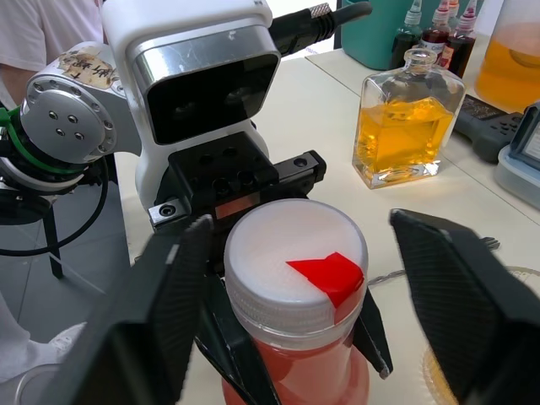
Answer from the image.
What's the minimum gripper opening that fits around the cap?
Answer: ~1.3 in.
Looking at this photo, what's the depth of the cap?
Answer: ~3.2 in.
